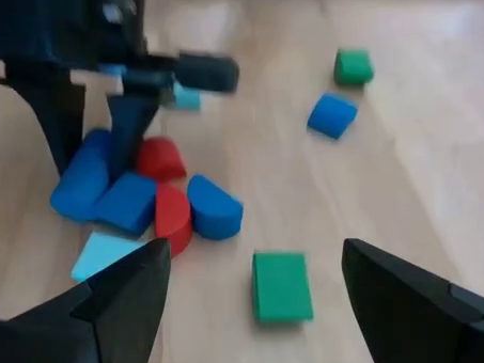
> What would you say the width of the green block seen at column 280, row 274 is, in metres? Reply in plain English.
In reality, the green block seen at column 280, row 274 is 0.030 metres wide.
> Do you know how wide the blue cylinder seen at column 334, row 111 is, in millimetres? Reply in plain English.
The width of the blue cylinder seen at column 334, row 111 is 31 millimetres.
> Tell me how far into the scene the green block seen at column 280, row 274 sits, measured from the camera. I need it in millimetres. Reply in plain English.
The distance from the camera to the green block seen at column 280, row 274 is 192 millimetres.
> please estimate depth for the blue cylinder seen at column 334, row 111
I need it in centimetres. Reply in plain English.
Along the camera's viewing axis, the blue cylinder seen at column 334, row 111 is 28.2 centimetres out.
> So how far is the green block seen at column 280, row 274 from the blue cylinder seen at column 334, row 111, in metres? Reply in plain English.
distance from the green block seen at column 280, row 274 to the blue cylinder seen at column 334, row 111 is roughly 0.155 metres
